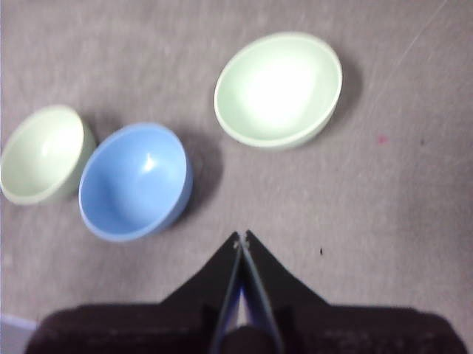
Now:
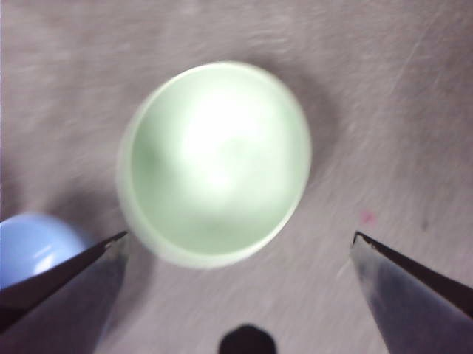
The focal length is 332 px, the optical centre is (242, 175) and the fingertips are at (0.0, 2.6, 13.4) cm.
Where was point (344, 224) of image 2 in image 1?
[365, 144]
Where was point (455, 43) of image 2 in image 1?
[442, 36]
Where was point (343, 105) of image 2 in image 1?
[366, 72]
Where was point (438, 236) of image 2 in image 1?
[432, 148]
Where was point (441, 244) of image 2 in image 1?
[434, 154]
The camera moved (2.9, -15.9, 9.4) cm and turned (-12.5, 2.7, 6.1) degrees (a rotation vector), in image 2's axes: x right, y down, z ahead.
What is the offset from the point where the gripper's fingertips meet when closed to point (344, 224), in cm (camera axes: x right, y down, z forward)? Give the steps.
In image 1: (365, 144)
Lens distortion: small
Without the rotation = (365, 144) rotated by (12.5, -2.7, -6.1) degrees = (345, 57)
Disparity in y = 57 - 224 = -167 px
Pixels from centre = 57 - 175 = -118 px
Depth = (focal length · move down - pixels from centre · move ahead) / disparity = (332 · (-15.9) - (-118) · 9.4) / (-167) = (-5278.8 - (-1109.2)) / (-167) = -4169.6 / (-167) = 25.0 cm
Right of the camera = (x - centre x) · depth / focal length = (344 - 242) · 25.0 / 332 = 7.7 cm
Down from the camera = (y - centre y) · depth / focal length = (224 - 175) · 25.0 / 332 = 3.7 cm
Offset = (right, down, depth) - fingertips = (7.7, 3.7, 25.0) - (0.0, 2.6, 13.4) = (7.7, 1.1, 11.6) cm
Between the fingers? no
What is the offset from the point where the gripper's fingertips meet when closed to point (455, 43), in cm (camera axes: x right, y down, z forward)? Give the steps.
In image 1: (442, 36)
Lens distortion: small
Without the rotation = (442, 36) rotated by (12.5, -2.7, -6.1) degrees = (425, -77)
Disparity in y = -77 - 43 = -120 px
Pixels from centre = -77 - 175 = -252 px
Depth = (focal length · move down - pixels from centre · move ahead) / disparity = (332 · (-15.9) - (-252) · 9.4) / (-120) = (-5278.8 - (-2368.8)) / (-120) = -2910 / (-120) = 24.2 cm
Right of the camera = (x - centre x) · depth / focal length = (455 - 242) · 24.2 / 332 = 15.5 cm
Down from the camera = (y - centre y) · depth / focal length = (43 - 175) · 24.2 / 332 = -9.6 cm
Offset = (right, down, depth) - fingertips = (15.5, -9.6, 24.2) - (0.0, 2.6, 13.4) = (15.5, -12.2, 10.8) cm
Between the fingers? no
